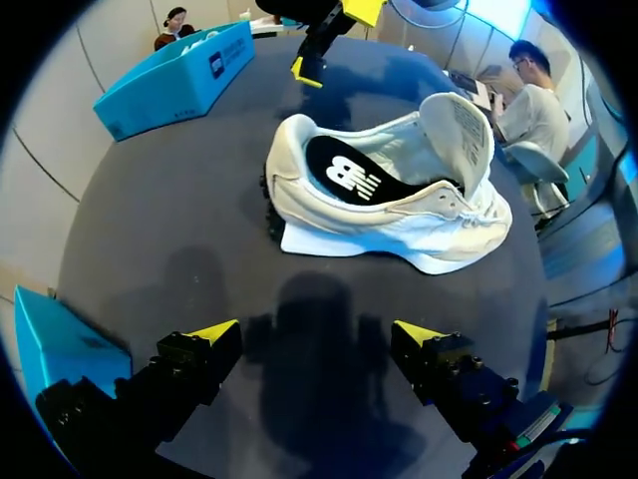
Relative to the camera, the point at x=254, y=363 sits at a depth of 7 in.
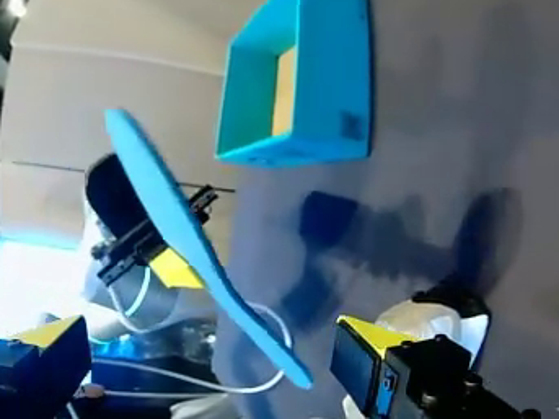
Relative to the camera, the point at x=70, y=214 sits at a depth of 70 in.
